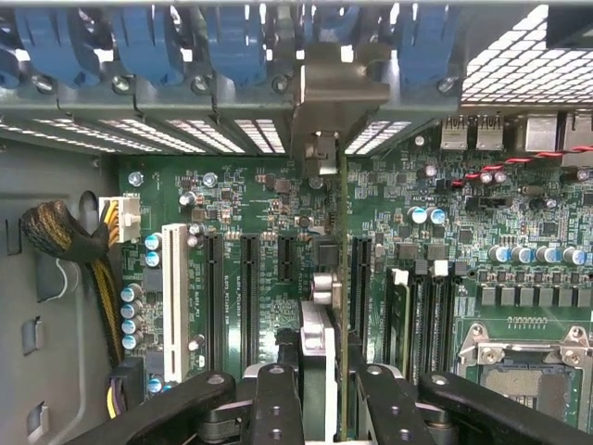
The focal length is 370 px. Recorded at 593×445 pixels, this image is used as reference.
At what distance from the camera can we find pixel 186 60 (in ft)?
0.29

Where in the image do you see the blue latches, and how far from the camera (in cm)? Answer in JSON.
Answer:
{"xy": [140, 42], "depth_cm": 7.7}

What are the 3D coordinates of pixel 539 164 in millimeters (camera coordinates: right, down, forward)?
(123, -31, 181)

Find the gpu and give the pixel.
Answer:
[343,279]

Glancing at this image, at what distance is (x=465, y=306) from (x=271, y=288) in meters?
0.11

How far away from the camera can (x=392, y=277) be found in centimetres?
19.3

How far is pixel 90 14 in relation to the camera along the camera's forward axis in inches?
3.24

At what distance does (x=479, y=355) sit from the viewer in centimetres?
20.1

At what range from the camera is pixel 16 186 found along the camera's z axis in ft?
0.46

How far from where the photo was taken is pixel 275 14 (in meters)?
0.08

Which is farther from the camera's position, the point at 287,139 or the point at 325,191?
the point at 325,191

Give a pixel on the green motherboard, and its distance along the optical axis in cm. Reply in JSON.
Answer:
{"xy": [251, 198], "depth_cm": 20.2}

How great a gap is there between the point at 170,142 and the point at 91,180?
66mm

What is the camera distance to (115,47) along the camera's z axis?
0.09 metres

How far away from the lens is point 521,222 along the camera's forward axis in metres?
0.20

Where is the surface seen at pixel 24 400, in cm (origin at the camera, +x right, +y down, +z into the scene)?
(-11.1, 7.1, 14.7)

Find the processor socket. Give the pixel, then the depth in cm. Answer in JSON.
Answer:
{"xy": [519, 372], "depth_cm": 20.4}

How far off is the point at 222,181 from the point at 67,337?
0.11 meters

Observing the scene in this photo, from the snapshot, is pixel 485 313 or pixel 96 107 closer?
pixel 96 107

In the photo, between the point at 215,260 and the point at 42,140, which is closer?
the point at 42,140
